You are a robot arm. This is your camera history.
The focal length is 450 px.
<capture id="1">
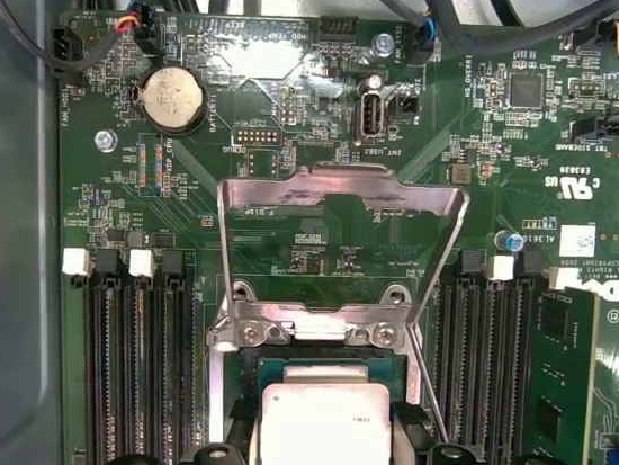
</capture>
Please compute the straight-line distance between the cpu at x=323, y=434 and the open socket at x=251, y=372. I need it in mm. 33 mm.
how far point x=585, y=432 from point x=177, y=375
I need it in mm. 132 mm.
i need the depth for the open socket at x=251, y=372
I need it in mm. 154 mm.
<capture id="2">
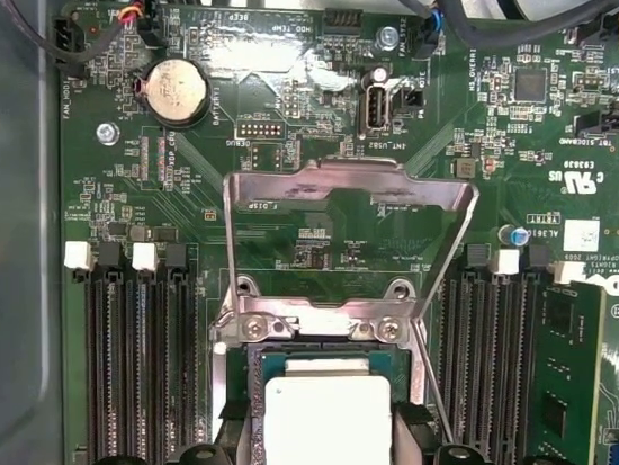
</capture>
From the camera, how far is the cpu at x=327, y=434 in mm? 145 mm.
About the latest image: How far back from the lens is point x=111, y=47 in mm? 150 mm.
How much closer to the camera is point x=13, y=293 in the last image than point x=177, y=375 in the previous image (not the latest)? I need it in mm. 27 mm.
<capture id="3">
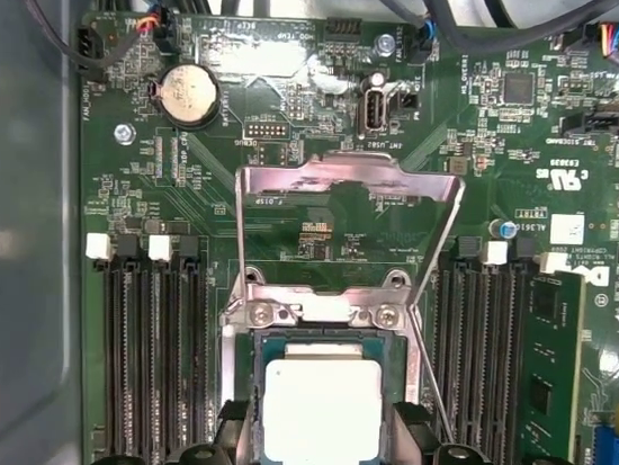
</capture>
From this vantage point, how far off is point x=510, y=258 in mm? 158 mm.
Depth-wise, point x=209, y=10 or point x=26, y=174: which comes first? Point x=26, y=174.
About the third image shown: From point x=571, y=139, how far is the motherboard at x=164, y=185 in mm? 156 mm.
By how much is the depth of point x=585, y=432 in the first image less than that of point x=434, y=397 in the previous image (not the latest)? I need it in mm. 29 mm.
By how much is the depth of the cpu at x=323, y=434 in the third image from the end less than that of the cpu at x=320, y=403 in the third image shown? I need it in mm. 22 mm.
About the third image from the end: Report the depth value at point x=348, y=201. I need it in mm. 159 mm.
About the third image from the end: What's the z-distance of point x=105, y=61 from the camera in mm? 151 mm.
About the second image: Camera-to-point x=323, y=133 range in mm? 156 mm.
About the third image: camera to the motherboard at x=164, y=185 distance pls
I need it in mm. 164 mm.
